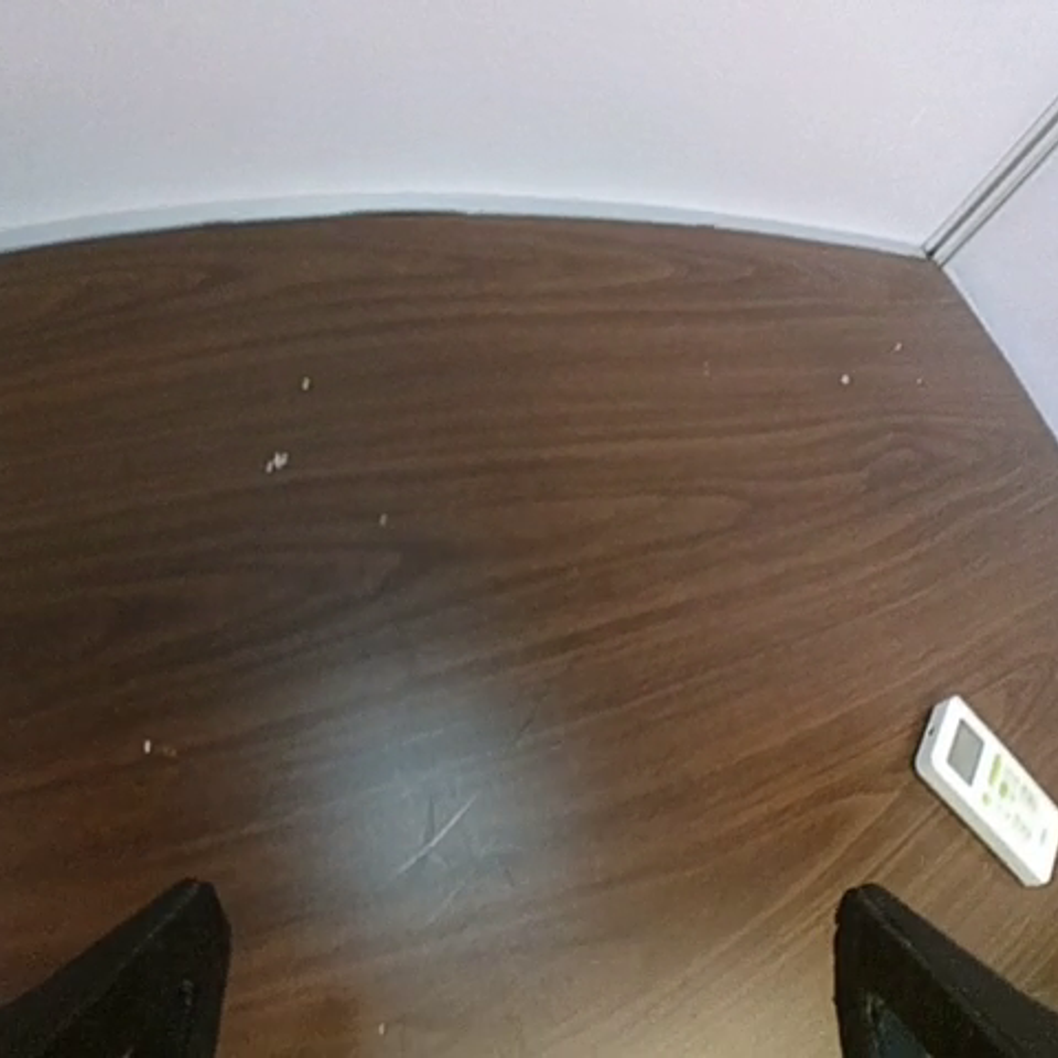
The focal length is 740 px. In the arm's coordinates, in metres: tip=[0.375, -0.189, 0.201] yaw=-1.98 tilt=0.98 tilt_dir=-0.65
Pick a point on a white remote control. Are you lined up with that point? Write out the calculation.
White remote control: at (970, 770)
Going straight down, the gripper lands at: (358, 929)
Offset right in the image ≈ 0.339 m
Offset up in the image ≈ 0.072 m
Image right, in the arm's axes = (cos(yaw), sin(yaw)) = (cos(-1.98), sin(-1.98)) = (-0.398, -0.917)
Image up, in the arm's axes = (-sin(yaw), cos(yaw)) = (0.917, -0.398)
Move = offset right · image right + offset up · image up = 0.339 · (-0.398, -0.917) + 0.072 · (0.917, -0.398) = (-0.069, -0.340) m
Target = tip + move = (0.375, -0.189) + (-0.069, -0.340) = (0.306, -0.529) m
Length of the move = √((-0.069)² + (-0.340)²) = 0.347 m
Lined up (within 0.02 m)? 0.347 ≥ 0.02, so no
